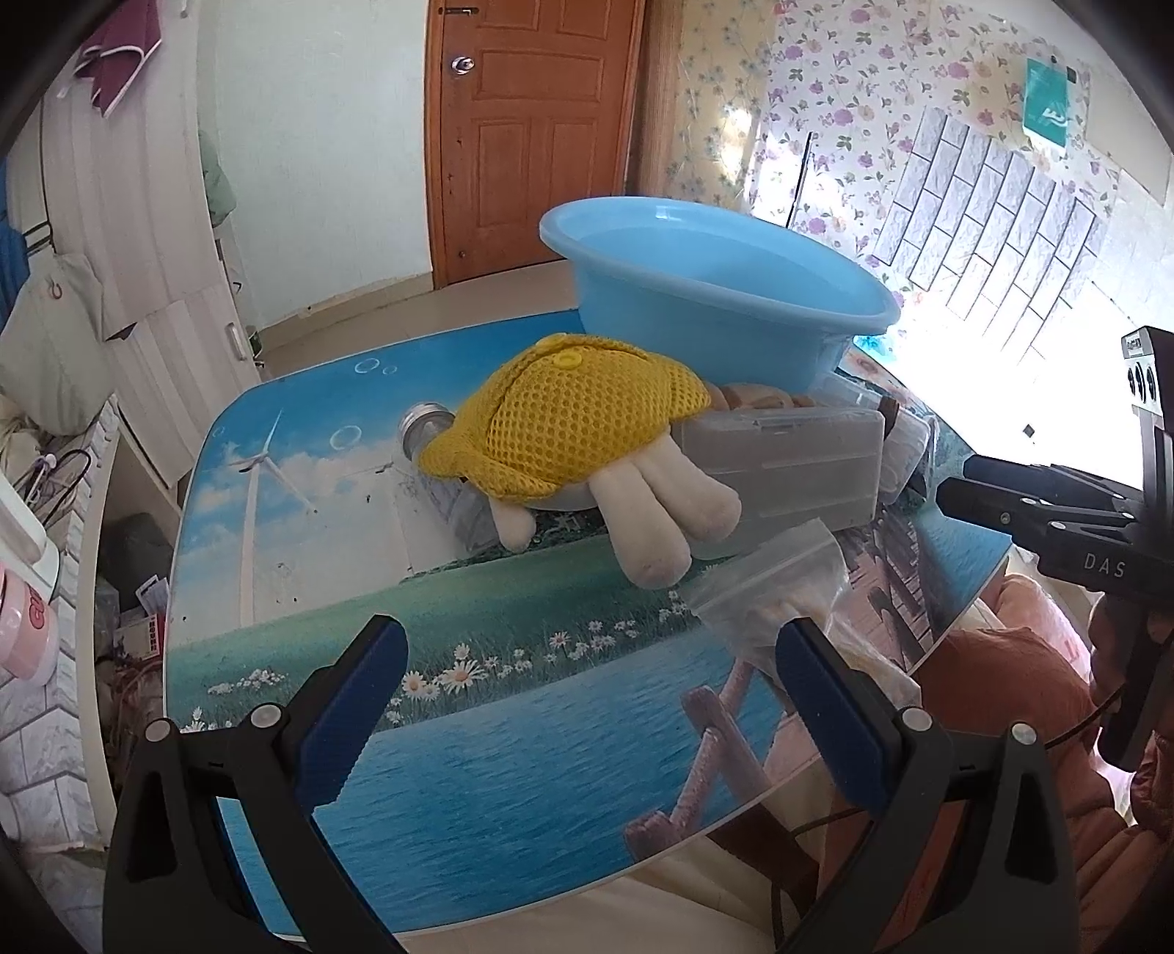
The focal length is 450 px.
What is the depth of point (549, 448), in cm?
14.7
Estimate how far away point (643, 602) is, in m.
0.186
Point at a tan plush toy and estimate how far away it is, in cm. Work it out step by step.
Location: (569, 425)
Edge pixels: (501, 367), (688, 543)
Span in pixels = √((688 − 501)² + (543 − 367)²) = 257 px
Actual span ≈ 9.1 cm
Depth = focal length × actual span ÷ span in pixels = 450 × 9.1 ÷ 257 = 15.9 cm
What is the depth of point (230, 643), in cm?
15.0
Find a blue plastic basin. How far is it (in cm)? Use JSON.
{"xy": [735, 296], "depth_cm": 18.3}
